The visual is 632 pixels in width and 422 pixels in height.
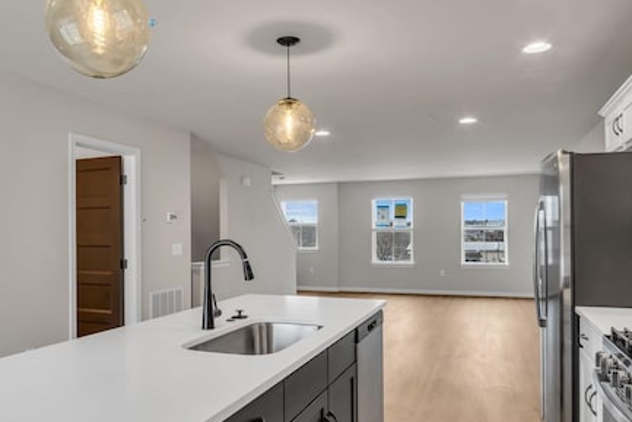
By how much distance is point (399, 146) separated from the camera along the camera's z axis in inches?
256

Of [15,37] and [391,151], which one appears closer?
[15,37]

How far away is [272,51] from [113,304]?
292cm

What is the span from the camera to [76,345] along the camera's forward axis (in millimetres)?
1842

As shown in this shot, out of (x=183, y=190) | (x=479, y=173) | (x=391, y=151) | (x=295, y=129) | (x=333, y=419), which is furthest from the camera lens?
(x=479, y=173)

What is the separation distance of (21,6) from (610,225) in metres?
3.35

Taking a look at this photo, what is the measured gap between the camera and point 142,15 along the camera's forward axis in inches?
62.4

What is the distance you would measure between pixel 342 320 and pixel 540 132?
440 cm

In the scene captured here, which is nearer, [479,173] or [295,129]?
[295,129]

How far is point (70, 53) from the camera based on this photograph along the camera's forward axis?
1.51 meters

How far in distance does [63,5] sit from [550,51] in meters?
2.87

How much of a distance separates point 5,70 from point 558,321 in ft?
13.2

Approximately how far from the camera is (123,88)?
12.6 ft

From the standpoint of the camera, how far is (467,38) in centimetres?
298

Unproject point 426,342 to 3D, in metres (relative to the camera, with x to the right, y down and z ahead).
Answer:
(1.37, 1.63, 5.94)

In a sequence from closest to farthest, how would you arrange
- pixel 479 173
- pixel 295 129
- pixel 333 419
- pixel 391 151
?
pixel 333 419, pixel 295 129, pixel 391 151, pixel 479 173

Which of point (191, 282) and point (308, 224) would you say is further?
point (308, 224)

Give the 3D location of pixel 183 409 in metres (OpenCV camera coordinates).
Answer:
(-0.32, 0.49, 1.15)

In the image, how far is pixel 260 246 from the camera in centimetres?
782

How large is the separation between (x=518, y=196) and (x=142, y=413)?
388 inches

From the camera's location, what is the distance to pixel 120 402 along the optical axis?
1.20 m

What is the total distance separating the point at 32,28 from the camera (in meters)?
2.74

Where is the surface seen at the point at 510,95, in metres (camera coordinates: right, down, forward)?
(1.63, -0.96, 4.20)
